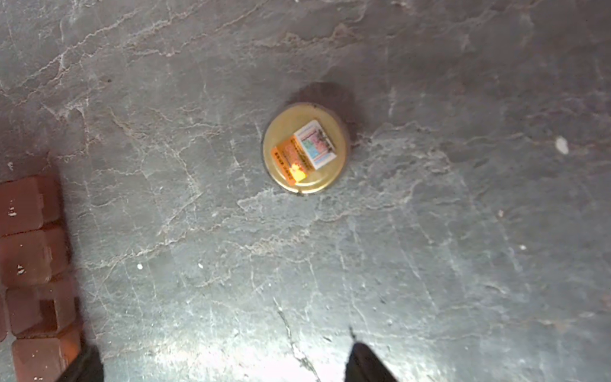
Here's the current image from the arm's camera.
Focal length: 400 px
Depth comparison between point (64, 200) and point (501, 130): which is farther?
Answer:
point (64, 200)
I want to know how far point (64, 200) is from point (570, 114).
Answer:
around 10.0 inches
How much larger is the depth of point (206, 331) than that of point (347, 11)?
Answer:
around 1.2 inches
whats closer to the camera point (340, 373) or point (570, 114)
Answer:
point (570, 114)
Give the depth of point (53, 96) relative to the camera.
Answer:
around 8.6 inches
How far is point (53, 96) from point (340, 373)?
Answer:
around 8.5 inches
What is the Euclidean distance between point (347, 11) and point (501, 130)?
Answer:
around 3.1 inches
